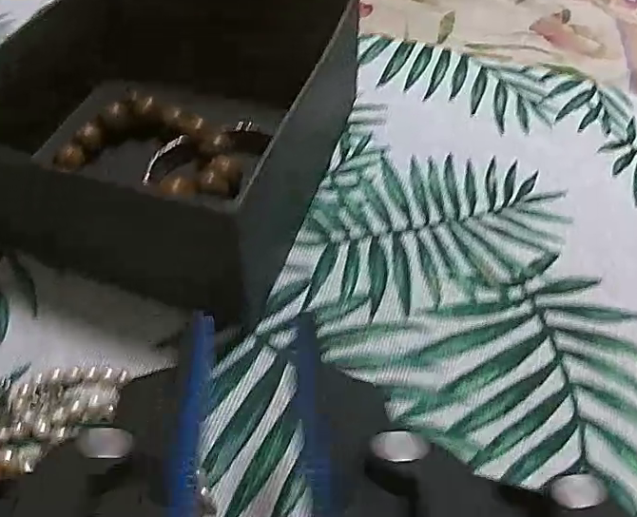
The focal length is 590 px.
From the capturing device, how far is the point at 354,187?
0.744ft

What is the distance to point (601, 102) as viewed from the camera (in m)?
0.263

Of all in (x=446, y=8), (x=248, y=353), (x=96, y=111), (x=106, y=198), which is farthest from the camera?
(x=446, y=8)

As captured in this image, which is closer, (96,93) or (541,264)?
(541,264)

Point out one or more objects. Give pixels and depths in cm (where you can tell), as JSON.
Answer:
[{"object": "box", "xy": [103, 213], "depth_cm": 15.9}, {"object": "table", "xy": [588, 308], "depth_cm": 18.9}, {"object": "bracelet", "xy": [103, 132]}, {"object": "bangle", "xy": [171, 156]}]

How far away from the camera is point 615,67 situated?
0.828 metres

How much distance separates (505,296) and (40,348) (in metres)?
0.157

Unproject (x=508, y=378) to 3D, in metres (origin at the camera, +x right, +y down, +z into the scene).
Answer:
(0.059, 0.038, 0.174)

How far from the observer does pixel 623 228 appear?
0.212 metres

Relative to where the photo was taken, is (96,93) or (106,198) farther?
(96,93)

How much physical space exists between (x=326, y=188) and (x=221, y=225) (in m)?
0.087

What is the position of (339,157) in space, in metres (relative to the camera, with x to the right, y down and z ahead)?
(0.009, -0.041, 0.238)

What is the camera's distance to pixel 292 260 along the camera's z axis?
20.3 centimetres

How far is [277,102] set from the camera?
0.843 feet

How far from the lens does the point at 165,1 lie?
0.238 metres

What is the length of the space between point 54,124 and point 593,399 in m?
0.244

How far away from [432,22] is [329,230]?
31.60 inches

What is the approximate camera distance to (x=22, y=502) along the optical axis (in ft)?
0.210
